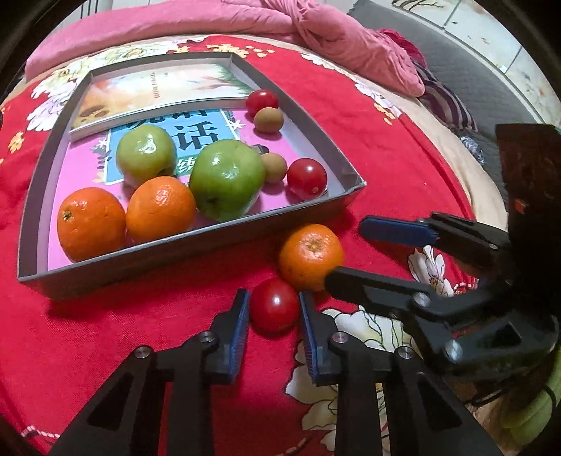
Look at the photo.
Operator: At which pixel can you see a shallow grey cardboard tray, and how far away, in cm?
Robot: (140, 259), 8.5 centimeters
Operator: Now find how far the small red tomato at (273, 304) is from the point at (337, 296).
Robot: Somewhere around 3.4 centimeters.
Operator: What's the distance to the point at (179, 231) from the camera position?
Robot: 9.6 centimeters or so.
Operator: Determine whether the loose orange mandarin is located at a distance greater than 5 centimeters from the camera. Write 1 for yes and 0 for no.
Robot: 1
Operator: Does the camera see the point at (209, 114) at a greater distance than the point at (141, 354)? Write 1 for yes and 0 for no.
Robot: 1
